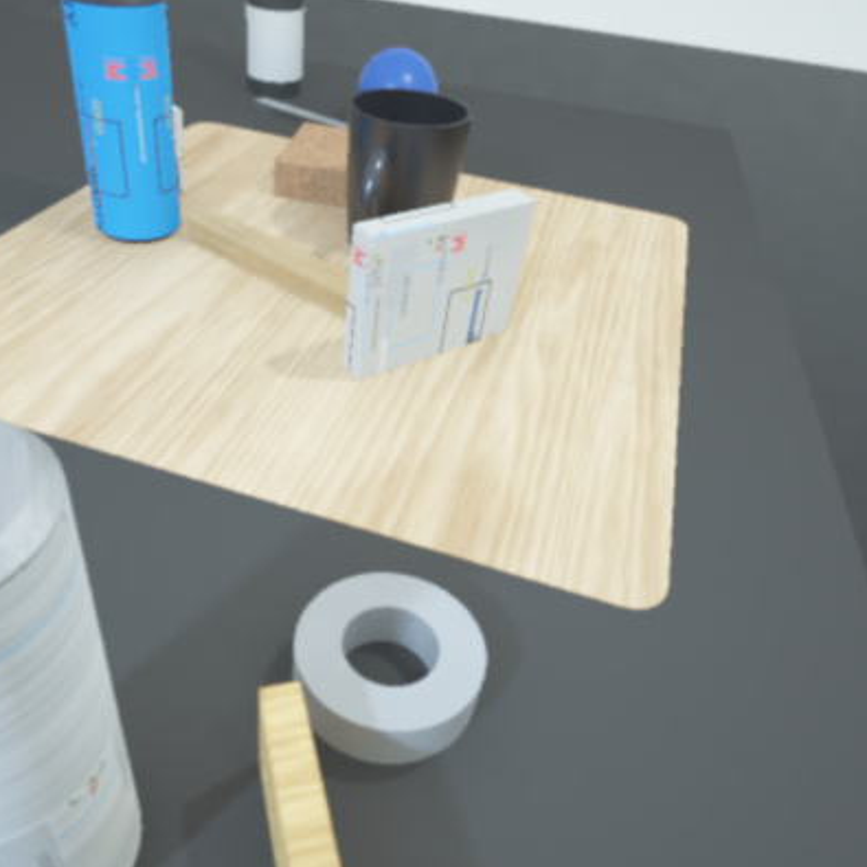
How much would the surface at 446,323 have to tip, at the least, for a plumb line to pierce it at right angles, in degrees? approximately 90 deg
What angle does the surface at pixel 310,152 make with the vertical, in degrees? approximately 90 deg
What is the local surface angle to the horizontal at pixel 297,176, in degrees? approximately 89 deg
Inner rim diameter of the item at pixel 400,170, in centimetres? approximately 7 cm
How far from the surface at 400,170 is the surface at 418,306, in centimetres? approximately 12 cm
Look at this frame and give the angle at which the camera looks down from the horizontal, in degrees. approximately 37 deg
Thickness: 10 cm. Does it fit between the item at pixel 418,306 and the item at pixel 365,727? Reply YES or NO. YES
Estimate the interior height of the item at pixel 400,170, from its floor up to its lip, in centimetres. approximately 8 cm
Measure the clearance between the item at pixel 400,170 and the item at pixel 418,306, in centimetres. approximately 6 cm
